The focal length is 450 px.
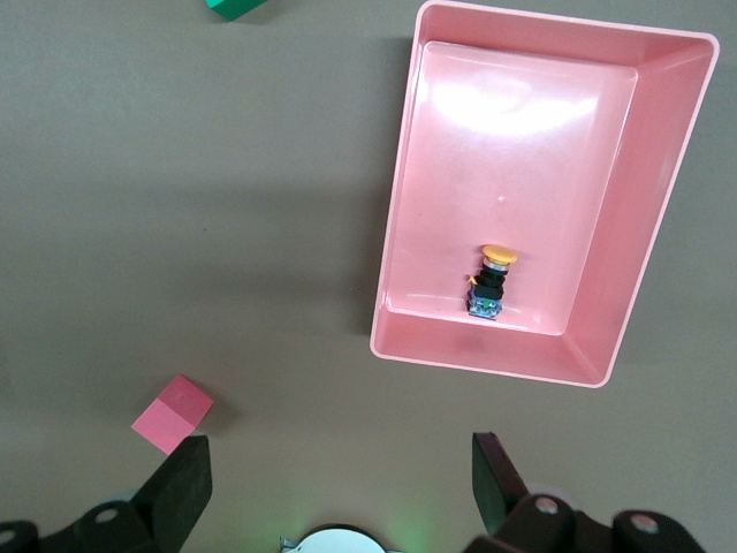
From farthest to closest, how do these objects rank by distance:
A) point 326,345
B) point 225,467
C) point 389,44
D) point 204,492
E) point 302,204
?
1. point 225,467
2. point 326,345
3. point 302,204
4. point 389,44
5. point 204,492

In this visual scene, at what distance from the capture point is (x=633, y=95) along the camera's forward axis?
0.448 meters

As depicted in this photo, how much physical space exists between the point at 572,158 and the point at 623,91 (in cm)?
7.8

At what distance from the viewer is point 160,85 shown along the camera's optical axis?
476mm

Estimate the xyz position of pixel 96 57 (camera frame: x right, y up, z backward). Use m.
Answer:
(-0.293, 0.236, -0.470)

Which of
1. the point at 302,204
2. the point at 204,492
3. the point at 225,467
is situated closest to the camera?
the point at 204,492

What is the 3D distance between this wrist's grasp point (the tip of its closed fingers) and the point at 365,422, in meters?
0.450

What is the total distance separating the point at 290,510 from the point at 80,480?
320 millimetres

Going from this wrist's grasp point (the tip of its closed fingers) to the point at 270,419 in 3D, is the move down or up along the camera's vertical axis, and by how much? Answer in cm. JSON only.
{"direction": "down", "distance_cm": 13.2}

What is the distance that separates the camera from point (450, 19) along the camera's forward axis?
386mm

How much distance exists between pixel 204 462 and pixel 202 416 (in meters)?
0.462

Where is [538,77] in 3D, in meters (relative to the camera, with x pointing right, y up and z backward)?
(0.170, 0.204, -0.450)

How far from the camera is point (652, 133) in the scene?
0.415m

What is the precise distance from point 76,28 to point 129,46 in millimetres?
57

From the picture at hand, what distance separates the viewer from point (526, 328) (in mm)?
539

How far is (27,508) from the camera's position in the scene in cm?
68.5

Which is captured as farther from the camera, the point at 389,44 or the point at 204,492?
the point at 389,44

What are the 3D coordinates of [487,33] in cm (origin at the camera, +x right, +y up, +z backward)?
(10.8, 22.6, -40.8)

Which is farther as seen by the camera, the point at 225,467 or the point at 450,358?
the point at 225,467

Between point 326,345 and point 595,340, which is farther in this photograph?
point 326,345

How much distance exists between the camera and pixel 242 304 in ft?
1.810

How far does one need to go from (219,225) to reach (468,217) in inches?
11.32

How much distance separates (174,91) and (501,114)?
350 millimetres

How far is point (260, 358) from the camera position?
57.4 cm

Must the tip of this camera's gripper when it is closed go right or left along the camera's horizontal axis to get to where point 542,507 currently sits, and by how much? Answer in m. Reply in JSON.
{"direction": "right", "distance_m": 0.051}

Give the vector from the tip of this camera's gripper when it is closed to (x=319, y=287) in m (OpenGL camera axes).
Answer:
(-0.051, 0.049, -0.374)

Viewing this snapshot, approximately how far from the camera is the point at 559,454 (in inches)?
23.26
